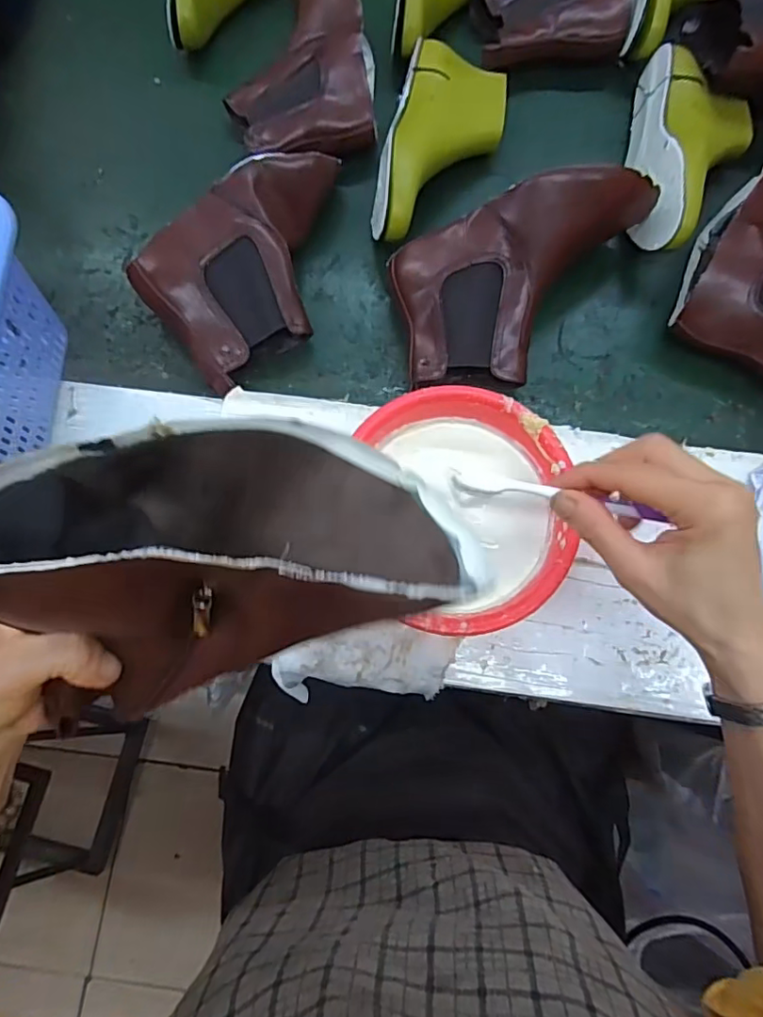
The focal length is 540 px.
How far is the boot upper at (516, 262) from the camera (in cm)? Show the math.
Endpoints: (406, 332), (658, 196)
Physical size ~ 27.2 cm
Size in pixels = sqrt((658 - 406)**2 + (332 - 196)**2) = 286 px
Depth = focal length * physical size / size in pixels = 540 * 27.2 / 286 = 51.4 cm
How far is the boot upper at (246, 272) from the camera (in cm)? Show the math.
Endpoints: (150, 309), (340, 160)
Physical size ~ 24.3 cm
Size in pixels = sqrt((340 - 150)**2 + (309 - 160)**2) = 241 px
Depth = focal length * physical size / size in pixels = 540 * 24.3 / 241 = 54.4 cm
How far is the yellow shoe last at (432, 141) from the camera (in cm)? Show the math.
Endpoints: (444, 42), (381, 241)
Physical size ~ 22.0 cm
Size in pixels = sqrt((444 - 381)**2 + (241 - 42)**2) = 209 px
Depth = focal length * physical size / size in pixels = 540 * 22.0 / 209 = 56.8 cm
